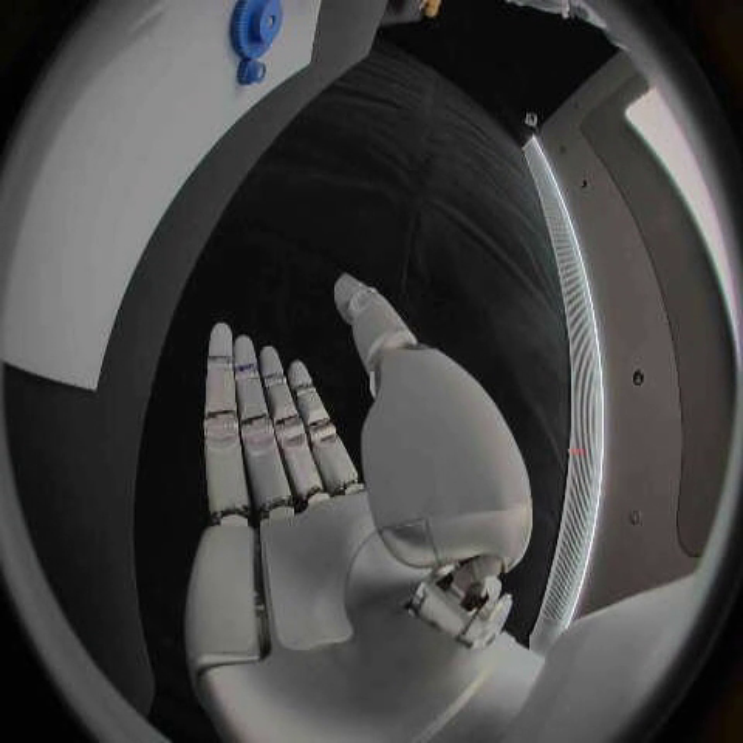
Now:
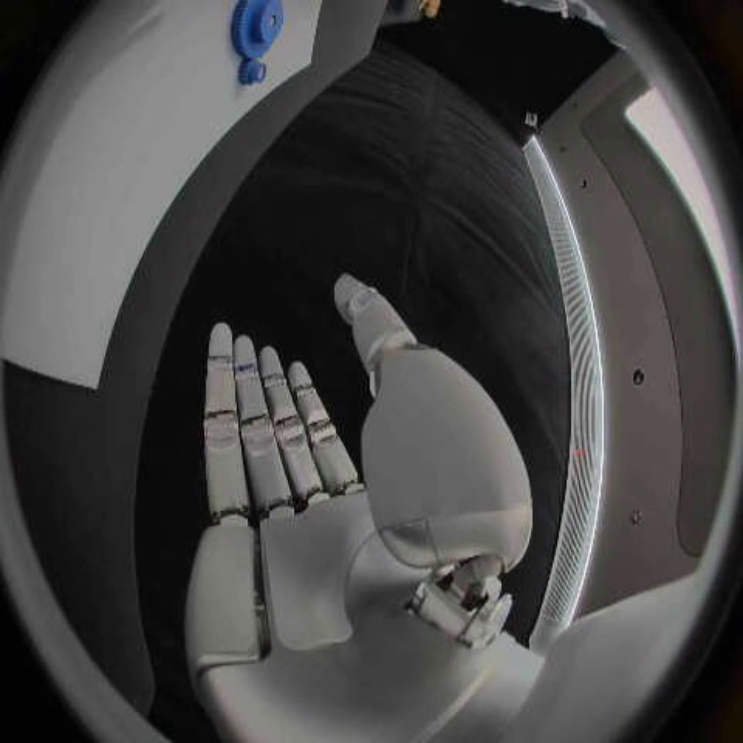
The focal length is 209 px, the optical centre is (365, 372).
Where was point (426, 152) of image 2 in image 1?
[426, 152]
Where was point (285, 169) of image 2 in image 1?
[285, 169]
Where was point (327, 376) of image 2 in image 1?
[327, 376]
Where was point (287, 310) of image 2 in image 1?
[286, 310]
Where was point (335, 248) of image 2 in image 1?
[334, 248]
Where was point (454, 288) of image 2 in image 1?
[454, 288]
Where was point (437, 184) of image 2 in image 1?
[437, 184]
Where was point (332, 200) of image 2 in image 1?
[331, 200]
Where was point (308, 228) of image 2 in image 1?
[308, 228]
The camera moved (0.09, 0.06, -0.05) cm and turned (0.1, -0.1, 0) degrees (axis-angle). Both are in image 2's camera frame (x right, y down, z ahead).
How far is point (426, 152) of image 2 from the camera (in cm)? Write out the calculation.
Match in image 1: (426, 152)
Lens distortion: too large to triangulate
Estimated depth ≈ 91.2 cm
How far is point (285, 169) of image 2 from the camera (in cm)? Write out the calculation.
Match in image 1: (285, 169)
Lens distortion: too large to triangulate
Estimated depth ≈ 65.0 cm
